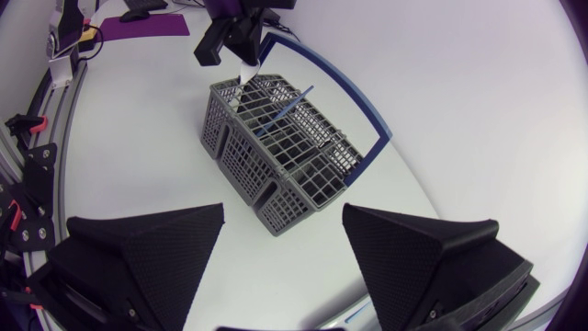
Q1. distance from camera to the wrists at (237,35)?
A1. Approximately 7.7 inches.

Q2. Relative to the camera, is point (347,174) nearer than point (369,165)? (yes/no)
A2. Yes.

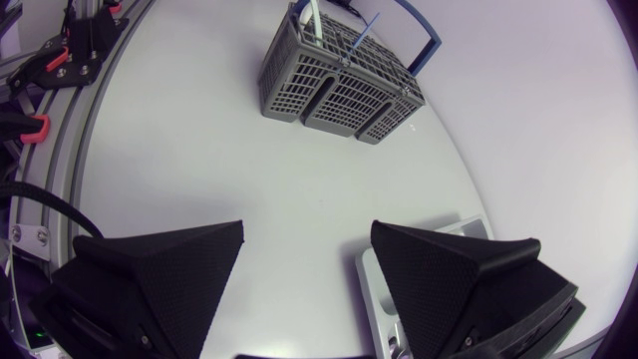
Q3. distance from camera to point (462,221)?
A3. Approximately 12.6 inches.

Q4. Relative to the camera, is point (318,66) nearer than the basket at (334,95)? (yes/no)
A4. Yes.

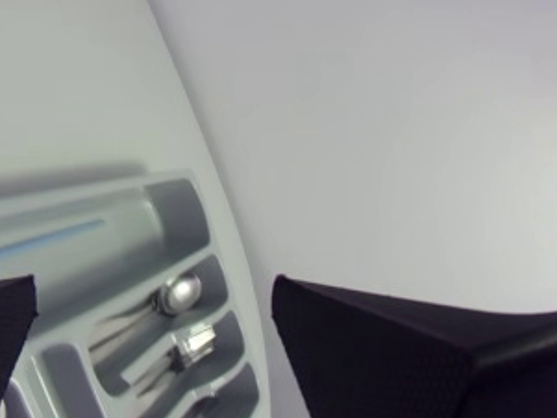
Q5. distance from camera to point (232,54)?
A5. Approximately 26.3 inches.

Q6. Relative to the camera, is point (197,307) nearer than point (321,237)? (yes/no)
A6. Yes.

